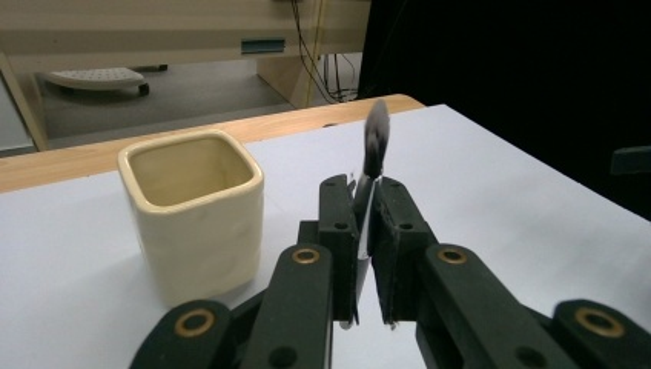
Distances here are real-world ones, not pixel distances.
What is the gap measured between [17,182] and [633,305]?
65.0cm

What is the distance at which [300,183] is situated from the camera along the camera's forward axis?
399 millimetres

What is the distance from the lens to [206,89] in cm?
188.9

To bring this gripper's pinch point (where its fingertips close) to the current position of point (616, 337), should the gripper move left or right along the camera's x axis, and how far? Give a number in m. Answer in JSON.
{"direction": "right", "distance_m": 0.037}

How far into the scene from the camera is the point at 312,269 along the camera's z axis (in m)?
0.068

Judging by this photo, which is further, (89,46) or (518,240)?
(89,46)

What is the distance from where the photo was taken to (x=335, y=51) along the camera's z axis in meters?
1.747

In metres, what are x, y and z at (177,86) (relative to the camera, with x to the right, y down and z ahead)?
(-0.835, -0.550, 1.866)

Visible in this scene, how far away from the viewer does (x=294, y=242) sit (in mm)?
325

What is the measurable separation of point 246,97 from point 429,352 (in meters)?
1.954

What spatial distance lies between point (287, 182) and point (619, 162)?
339 mm

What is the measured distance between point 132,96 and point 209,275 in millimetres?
1805

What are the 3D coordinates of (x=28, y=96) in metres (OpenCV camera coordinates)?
(-1.082, -0.322, 1.203)

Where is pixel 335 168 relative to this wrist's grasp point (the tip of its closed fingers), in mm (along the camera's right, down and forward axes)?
(3, -29, 320)

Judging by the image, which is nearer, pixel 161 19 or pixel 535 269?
pixel 535 269

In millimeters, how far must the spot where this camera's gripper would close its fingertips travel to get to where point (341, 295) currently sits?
38

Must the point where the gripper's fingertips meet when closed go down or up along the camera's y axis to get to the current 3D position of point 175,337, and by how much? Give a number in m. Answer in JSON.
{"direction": "down", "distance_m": 0.017}

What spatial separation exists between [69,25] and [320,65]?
111.0cm

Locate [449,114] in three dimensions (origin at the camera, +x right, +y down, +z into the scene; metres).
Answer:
(0.234, -0.133, 0.630)

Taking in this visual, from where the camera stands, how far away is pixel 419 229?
0.079m

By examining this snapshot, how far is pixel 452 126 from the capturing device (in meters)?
0.588

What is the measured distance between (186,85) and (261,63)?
0.474m

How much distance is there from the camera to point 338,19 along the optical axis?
1.632 m

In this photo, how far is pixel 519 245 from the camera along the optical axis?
1.223 feet

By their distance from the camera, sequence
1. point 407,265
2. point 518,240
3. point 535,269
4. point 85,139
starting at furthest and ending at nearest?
point 85,139 → point 518,240 → point 535,269 → point 407,265

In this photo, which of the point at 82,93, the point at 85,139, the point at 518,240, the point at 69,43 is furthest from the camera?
the point at 82,93

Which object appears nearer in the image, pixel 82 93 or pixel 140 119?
pixel 140 119
